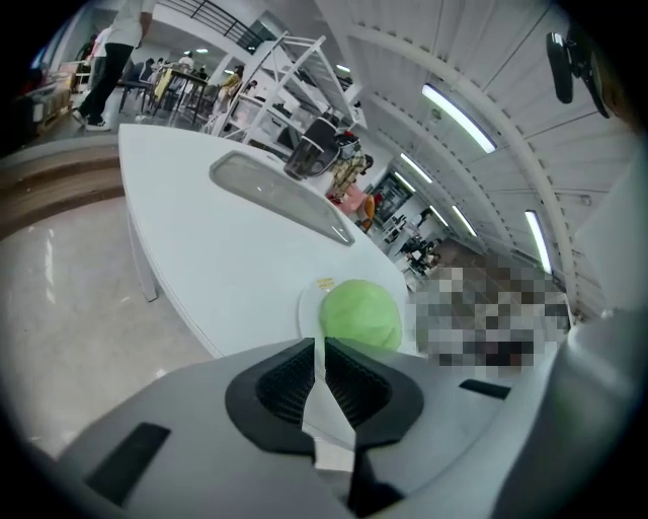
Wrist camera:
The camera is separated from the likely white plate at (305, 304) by 0.17m.
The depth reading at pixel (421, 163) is 3.66m.
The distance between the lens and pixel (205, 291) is 0.11m.
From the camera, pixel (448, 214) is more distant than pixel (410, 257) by 0.81m.
